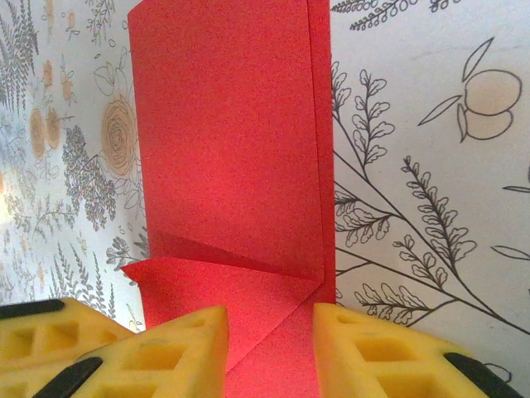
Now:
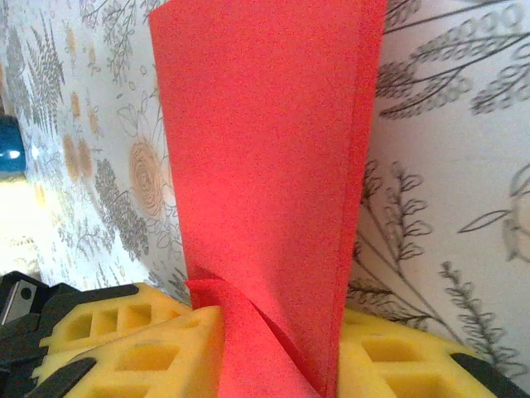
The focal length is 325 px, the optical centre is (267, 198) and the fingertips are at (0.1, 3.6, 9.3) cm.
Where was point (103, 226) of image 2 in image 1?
[67, 200]
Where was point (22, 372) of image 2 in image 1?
out of view
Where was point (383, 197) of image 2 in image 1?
[352, 106]
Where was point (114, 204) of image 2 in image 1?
[82, 172]
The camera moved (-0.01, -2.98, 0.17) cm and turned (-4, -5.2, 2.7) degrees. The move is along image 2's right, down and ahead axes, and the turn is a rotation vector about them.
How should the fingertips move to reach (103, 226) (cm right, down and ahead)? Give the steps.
Match in image 1: (67, 200)
Lens distortion: small
With the camera's turn undone = (67, 200) rotated by (4, 5.2, -2.7) degrees = (105, 186)
Shift in y = 186 − 226 = -40 px
Pixels from centre = 186 − 198 = -12 px
Depth = (focal length × move down − pixels from centre × move ahead) ÷ shift = (325 × (-2.98) − (-12) × 0.17) ÷ (-40) = (-968.5 − (-2.04)) ÷ (-40) = -966.46 ÷ (-40) = 24.2 cm
Right of the camera = (x − centre x) × depth ÷ focal length = (103 − 267) × 24.2 ÷ 325 = -12.2 cm
Down from the camera = (y − centre y) × depth ÷ focal length = (226 − 198) × 24.2 ÷ 325 = 2.1 cm
From the fingertips = (right, down, depth) − fingertips = (-12.2, 2.1, 24.2) − (0.1, 3.6, 9.3) = (-12.3, -1.5, 14.9) cm
Between the fingers? no
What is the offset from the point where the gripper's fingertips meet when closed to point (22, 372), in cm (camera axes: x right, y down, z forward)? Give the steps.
Match in image 1: out of view, so can't triangulate
Depth ≈ 12.5 cm
Right of the camera ≈ -9.6 cm
Down from the camera ≈ 6.8 cm
From the fingertips = (right, down, depth) − fingertips = (-9.6, 6.8, 12.5) − (0.1, 3.6, 9.3) = (-9.7, 3.2, 3.2) cm
Between the fingers? no
